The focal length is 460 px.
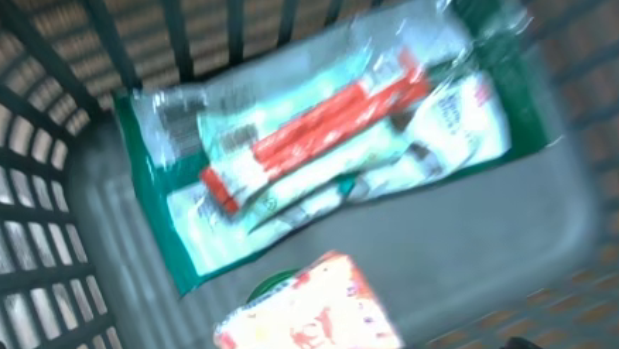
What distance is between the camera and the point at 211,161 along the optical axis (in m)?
0.29

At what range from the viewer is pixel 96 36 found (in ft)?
0.76

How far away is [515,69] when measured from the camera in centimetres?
36.0

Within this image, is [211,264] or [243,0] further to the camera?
[211,264]

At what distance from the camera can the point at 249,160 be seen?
0.913 ft

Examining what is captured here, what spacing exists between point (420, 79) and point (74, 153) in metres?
0.23

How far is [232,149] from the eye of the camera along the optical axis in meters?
0.28

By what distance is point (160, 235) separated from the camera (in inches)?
11.71

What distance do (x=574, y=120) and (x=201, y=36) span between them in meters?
0.27

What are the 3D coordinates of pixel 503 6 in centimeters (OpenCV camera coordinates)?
(13.8, -12.0, 35.4)

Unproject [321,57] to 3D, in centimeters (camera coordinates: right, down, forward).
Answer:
(0.7, -8.1, 32.6)

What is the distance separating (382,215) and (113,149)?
0.19 meters

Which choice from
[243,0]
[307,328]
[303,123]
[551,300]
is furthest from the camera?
[551,300]

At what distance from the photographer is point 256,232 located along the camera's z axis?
0.30 m

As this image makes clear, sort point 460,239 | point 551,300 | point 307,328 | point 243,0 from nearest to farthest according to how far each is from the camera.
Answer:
1. point 307,328
2. point 243,0
3. point 551,300
4. point 460,239

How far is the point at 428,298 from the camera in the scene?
0.33 meters

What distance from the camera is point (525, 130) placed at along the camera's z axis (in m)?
0.36

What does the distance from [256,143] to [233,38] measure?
69 millimetres

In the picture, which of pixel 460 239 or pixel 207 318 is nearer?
pixel 207 318

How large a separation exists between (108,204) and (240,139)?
0.335 feet

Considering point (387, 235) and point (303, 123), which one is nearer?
point (303, 123)

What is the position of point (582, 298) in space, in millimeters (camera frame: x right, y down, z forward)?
(168, 77, 297)

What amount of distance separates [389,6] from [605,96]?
15.7 centimetres
